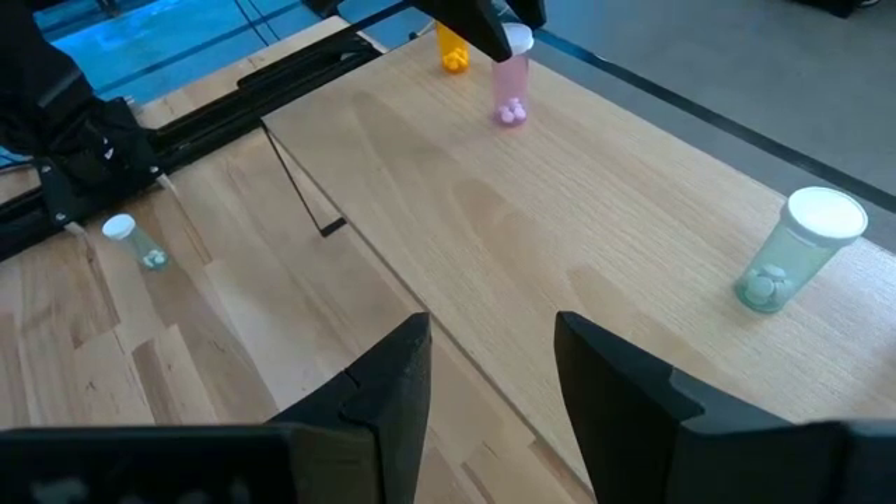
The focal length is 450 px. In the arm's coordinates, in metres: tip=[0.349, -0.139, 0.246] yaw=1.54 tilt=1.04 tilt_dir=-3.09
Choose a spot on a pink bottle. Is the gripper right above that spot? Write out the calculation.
Pink bottle: at (511, 81)
Going straight down, the gripper lands at: (515, 453)
Offset right in the image: about 0.016 m
Offset up in the image: about 0.226 m
Image right, in the arm's axes = (cos(yaw), sin(yaw)) = (cos(1.54), sin(1.54)) = (0.031, 1.000)
Image up, in the arm's axes = (-sin(yaw), cos(yaw)) = (-1.000, 0.031)
Move = offset right * image right + offset up * image up = 0.016 * (0.031, 1.000) + 0.226 * (-1.000, 0.031) = (-0.226, 0.023) m
Target = tip + move = (0.349, -0.139) + (-0.226, 0.023) = (0.123, -0.116) m
Distance to move = sqrt((-0.226)^2 + 0.023^2) = 0.227 m
Lined up (within 0.02 m)? 0.227 >= 0.02, so no
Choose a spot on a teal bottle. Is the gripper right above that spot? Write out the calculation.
Teal bottle: at (791, 255)
Going straight down, the gripper lands at: (515, 453)
Offset right in the image: about 0.120 m
Offset up in the image: about 0.063 m
Image right, in the arm's axes = (cos(yaw), sin(yaw)) = (cos(1.54), sin(1.54)) = (0.031, 1.000)
Image up, in the arm's axes = (-sin(yaw), cos(yaw)) = (-1.000, 0.031)
Move = offset right * image right + offset up * image up = 0.120 * (0.031, 1.000) + 0.063 * (-1.000, 0.031) = (-0.059, 0.122) m
Target = tip + move = (0.349, -0.139) + (-0.059, 0.122) = (0.290, -0.017) m
Distance to move = sqrt((-0.059)^2 + 0.122^2) = 0.136 m
Lined up (within 0.02 m)? 0.136 >= 0.02, so no
